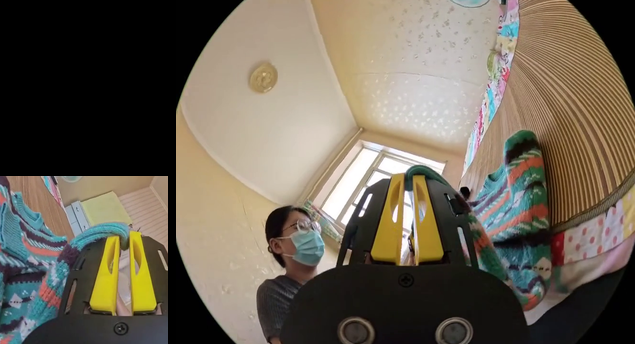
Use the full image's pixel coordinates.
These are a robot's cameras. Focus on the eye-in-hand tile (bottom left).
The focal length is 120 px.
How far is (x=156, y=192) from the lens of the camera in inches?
125.97

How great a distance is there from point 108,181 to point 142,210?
4.924 feet

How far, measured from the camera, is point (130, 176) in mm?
2600

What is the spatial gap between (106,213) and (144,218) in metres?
1.256

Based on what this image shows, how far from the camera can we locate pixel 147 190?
331.2cm

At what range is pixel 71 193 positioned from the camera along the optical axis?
2.755 metres

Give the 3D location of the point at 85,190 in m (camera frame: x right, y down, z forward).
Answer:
(-0.058, -1.703, 2.771)

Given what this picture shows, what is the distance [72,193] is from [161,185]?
9.048 feet

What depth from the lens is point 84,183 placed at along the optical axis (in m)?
2.528

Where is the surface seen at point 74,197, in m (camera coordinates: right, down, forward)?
(-0.324, -1.563, 2.924)

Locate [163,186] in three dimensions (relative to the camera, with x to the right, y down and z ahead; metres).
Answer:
(2.323, -2.218, 2.666)

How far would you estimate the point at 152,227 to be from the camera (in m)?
3.220

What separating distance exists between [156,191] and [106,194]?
1.850 meters

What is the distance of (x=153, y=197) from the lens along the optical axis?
326.7cm

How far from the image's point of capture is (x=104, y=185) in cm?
274.9

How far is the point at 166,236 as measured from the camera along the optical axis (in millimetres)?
3129
